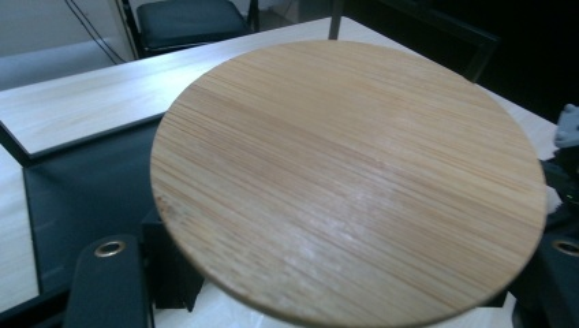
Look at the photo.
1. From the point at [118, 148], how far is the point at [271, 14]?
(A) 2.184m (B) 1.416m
A
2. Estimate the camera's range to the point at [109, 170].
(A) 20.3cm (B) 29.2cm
B
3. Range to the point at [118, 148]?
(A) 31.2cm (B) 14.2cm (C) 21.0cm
A
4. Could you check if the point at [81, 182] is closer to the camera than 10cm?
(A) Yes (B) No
B
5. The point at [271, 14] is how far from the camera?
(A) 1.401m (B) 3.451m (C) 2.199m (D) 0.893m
C
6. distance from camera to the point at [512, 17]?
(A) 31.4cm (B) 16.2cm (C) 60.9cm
C
